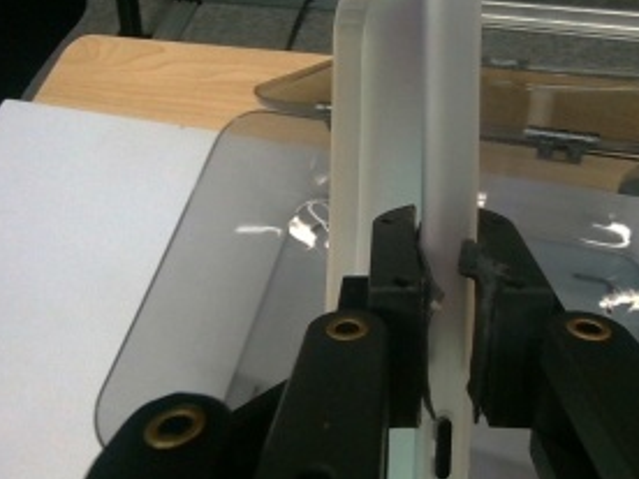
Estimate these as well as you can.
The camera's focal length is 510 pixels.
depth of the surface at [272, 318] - 32.7 cm
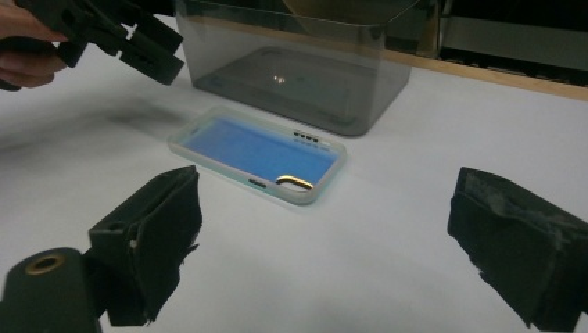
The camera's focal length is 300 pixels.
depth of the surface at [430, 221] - 20.3 cm
